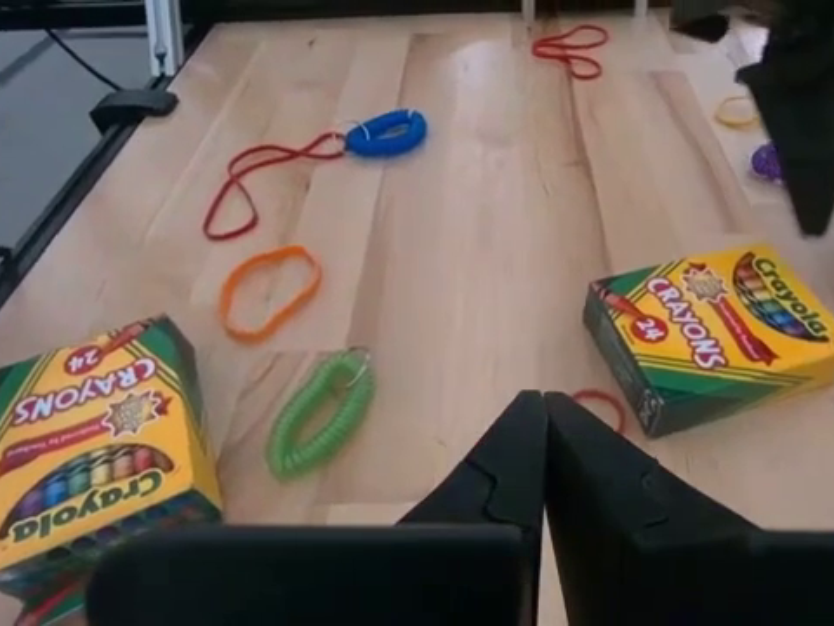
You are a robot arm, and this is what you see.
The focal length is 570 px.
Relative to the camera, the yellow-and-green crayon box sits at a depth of twenty-four centimetres.
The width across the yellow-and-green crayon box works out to ten centimetres.
